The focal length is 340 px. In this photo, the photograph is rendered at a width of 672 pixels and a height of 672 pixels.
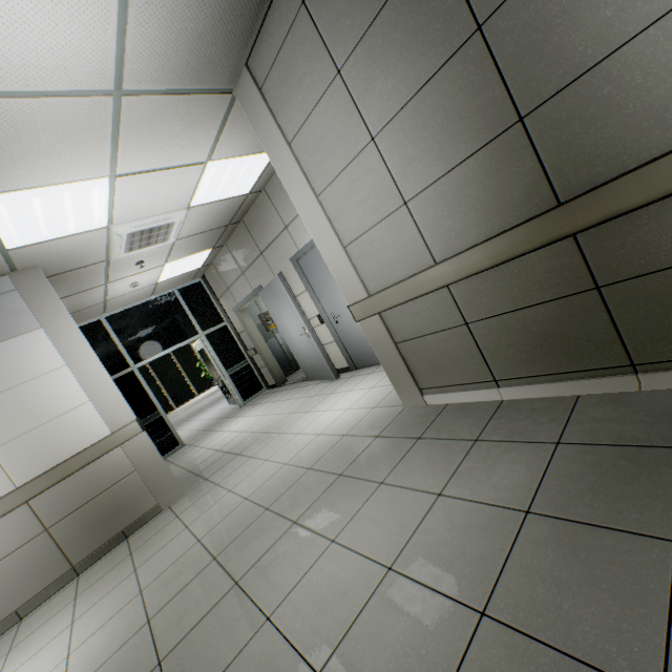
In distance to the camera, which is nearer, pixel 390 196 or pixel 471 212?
pixel 471 212

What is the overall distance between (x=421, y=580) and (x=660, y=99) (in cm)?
228

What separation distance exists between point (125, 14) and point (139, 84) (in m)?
0.50

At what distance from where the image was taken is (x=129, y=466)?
4086 millimetres

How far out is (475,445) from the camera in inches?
86.4

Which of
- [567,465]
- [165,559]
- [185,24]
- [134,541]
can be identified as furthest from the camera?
[134,541]

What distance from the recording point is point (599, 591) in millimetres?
1131

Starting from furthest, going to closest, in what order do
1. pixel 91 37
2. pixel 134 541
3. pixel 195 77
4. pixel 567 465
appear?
1. pixel 134 541
2. pixel 195 77
3. pixel 91 37
4. pixel 567 465

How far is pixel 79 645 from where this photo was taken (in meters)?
2.40

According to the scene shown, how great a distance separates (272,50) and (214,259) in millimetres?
5479

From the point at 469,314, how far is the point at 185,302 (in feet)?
24.0

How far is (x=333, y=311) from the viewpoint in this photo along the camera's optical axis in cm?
546

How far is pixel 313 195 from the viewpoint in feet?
9.48

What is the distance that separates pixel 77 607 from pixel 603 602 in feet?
13.0

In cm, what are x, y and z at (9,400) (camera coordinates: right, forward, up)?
(-351, 362, -70)

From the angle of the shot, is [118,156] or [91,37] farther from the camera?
[118,156]

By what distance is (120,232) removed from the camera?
4129mm

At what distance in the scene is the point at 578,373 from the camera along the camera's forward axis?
2098mm

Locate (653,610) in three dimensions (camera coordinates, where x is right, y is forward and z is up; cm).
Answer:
(96, 102, -83)

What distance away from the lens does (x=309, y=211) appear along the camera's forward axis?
301 centimetres

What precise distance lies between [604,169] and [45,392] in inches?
207

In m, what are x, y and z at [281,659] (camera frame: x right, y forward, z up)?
(-0.24, 1.49, -1.44)
